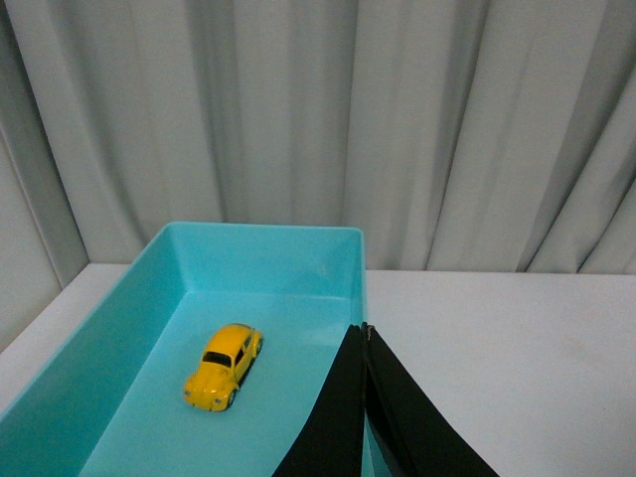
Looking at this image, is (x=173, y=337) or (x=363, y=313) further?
(x=173, y=337)

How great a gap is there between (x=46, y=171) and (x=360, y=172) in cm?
39.3

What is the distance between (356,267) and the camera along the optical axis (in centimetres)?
46.9

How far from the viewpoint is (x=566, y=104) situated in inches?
16.67

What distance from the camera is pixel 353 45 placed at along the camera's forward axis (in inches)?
16.36

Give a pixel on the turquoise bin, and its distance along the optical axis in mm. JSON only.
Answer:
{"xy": [150, 329], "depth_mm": 441}

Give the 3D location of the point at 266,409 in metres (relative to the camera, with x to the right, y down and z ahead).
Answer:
(-0.049, 0.159, 0.378)

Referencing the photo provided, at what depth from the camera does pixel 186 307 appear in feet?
1.659

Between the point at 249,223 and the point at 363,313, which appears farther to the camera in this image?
the point at 249,223

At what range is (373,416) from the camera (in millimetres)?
81

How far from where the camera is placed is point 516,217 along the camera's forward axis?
1.680ft

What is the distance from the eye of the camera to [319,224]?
544 millimetres

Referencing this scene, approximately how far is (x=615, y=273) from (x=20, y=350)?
31.16 inches

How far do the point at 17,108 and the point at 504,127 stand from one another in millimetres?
549

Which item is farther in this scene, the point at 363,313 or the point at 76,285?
the point at 76,285

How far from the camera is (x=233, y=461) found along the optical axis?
0.336m

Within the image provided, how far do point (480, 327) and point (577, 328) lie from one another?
120 mm

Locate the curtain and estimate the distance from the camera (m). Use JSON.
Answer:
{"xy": [397, 130], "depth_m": 0.456}

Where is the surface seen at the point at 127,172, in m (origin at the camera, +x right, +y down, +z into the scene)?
(-0.247, -0.093, 0.513)

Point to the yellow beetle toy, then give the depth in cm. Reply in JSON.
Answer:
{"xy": [224, 367], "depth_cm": 37.8}
